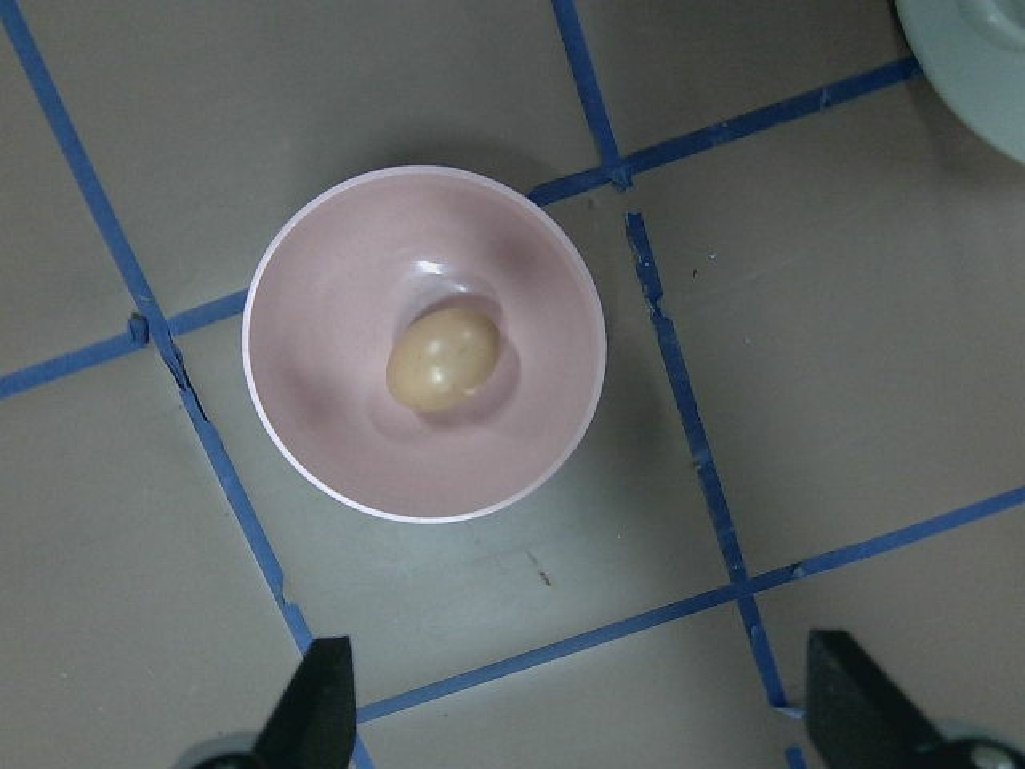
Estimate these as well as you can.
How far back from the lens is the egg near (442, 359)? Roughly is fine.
33cm
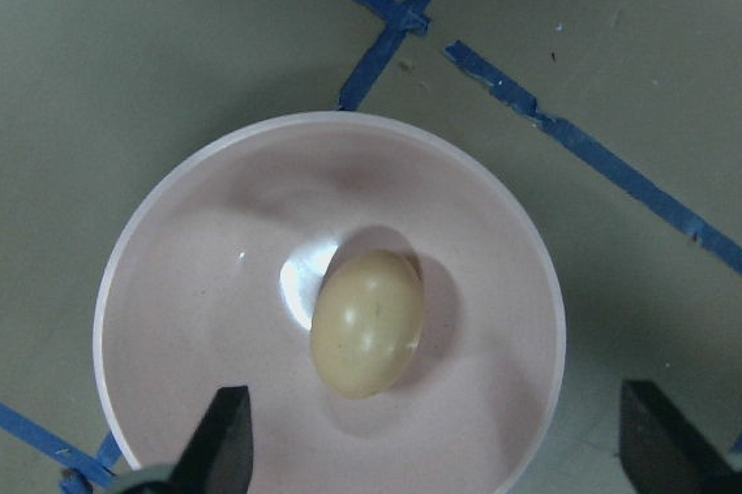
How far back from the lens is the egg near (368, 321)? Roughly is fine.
22cm
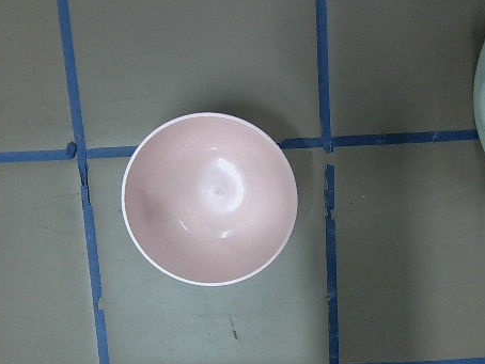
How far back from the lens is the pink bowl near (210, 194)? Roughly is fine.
48cm
